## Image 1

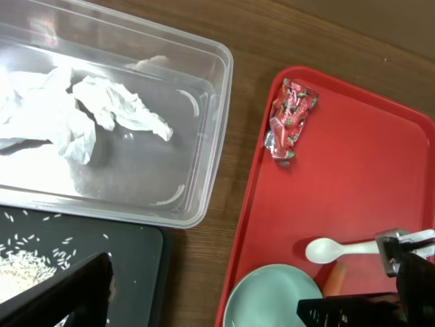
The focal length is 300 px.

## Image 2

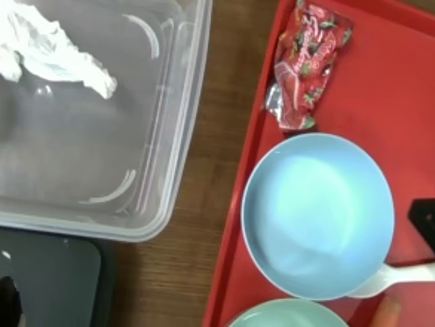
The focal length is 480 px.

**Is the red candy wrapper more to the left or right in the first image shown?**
right

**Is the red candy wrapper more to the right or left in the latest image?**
right

